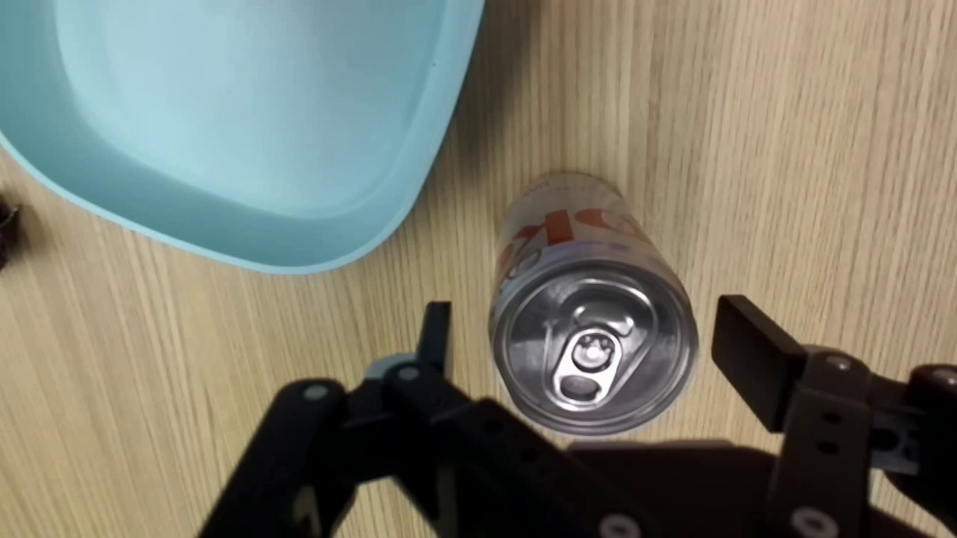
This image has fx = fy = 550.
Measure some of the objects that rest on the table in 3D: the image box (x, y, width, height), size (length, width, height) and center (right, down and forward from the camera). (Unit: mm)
- silver soda can: [489, 173, 209, 263]; [58, 52, 103]; [35, 1, 193] mm

